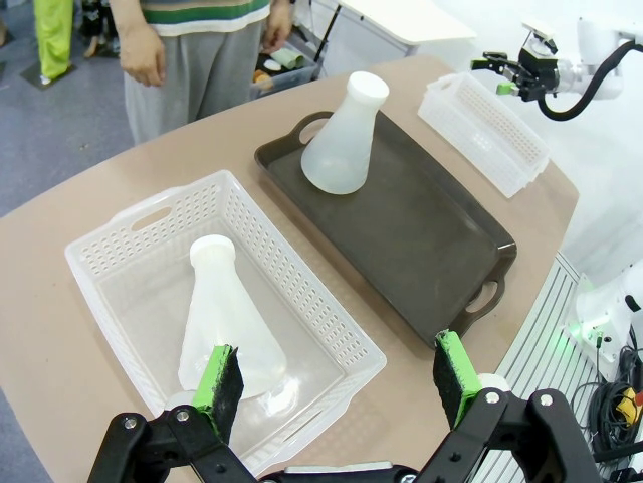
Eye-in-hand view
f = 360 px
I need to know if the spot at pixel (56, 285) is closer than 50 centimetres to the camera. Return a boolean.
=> true
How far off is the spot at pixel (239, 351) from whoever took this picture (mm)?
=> 318 millimetres
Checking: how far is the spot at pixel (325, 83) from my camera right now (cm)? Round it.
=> 69 centimetres
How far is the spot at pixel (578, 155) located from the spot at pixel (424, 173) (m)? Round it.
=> 1.08 metres
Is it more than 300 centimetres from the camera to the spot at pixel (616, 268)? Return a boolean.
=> false
